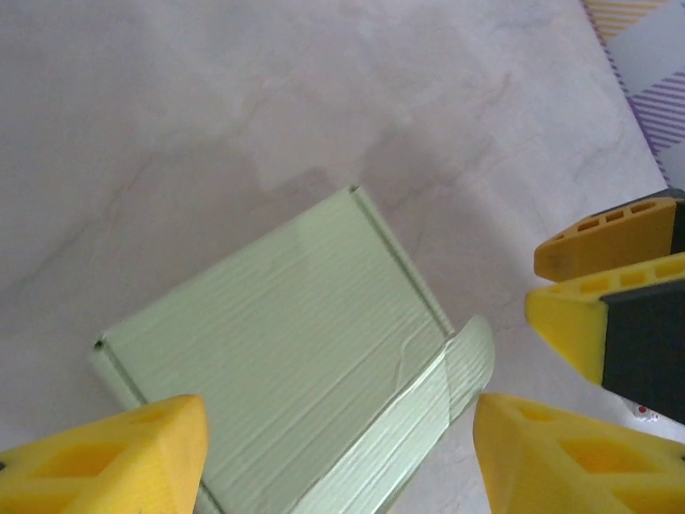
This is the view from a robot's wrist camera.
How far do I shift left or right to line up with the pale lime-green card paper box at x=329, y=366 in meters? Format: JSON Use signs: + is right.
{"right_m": -0.004}

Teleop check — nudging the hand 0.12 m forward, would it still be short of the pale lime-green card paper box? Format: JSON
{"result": false}

